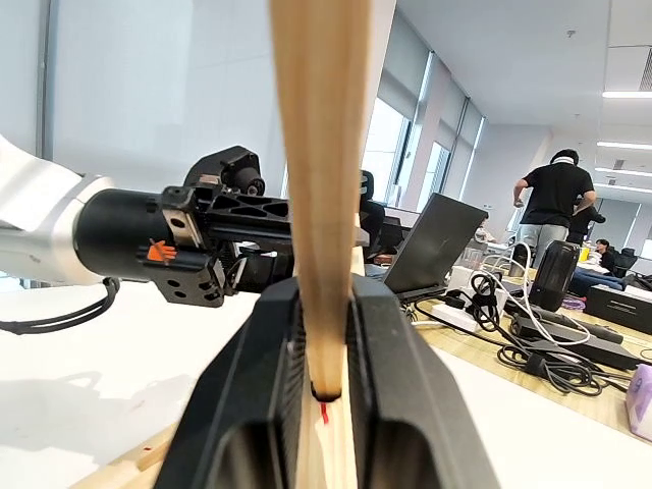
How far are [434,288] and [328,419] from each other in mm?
754

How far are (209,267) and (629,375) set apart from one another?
74.1 centimetres

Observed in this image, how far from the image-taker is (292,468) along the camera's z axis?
0.07 metres

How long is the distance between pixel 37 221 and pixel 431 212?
0.56m

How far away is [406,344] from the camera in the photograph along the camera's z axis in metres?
0.07

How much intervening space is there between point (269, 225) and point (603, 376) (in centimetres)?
62.2

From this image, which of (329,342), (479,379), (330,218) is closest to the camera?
(330,218)

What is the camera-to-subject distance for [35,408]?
0.25 meters

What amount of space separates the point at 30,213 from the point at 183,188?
8.5cm

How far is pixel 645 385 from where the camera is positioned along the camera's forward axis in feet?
1.27

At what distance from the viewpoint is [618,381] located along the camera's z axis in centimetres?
50.4

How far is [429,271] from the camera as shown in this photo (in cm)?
74.8

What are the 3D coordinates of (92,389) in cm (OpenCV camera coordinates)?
(-21.1, 11.4, 28.0)

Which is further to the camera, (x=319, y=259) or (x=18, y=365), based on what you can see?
(x=18, y=365)

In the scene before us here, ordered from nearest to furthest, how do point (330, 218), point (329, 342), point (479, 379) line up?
point (330, 218)
point (329, 342)
point (479, 379)

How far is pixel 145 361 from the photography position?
33.3 cm

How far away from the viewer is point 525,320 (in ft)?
2.26

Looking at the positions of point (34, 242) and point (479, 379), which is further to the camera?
point (479, 379)

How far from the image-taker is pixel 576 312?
1005 millimetres

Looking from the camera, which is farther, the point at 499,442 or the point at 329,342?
the point at 499,442

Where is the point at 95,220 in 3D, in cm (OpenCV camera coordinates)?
(-12.7, -2.4, 17.1)

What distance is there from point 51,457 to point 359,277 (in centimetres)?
26.7

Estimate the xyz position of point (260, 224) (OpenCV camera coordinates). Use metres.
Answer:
(-0.036, -0.021, 0.169)
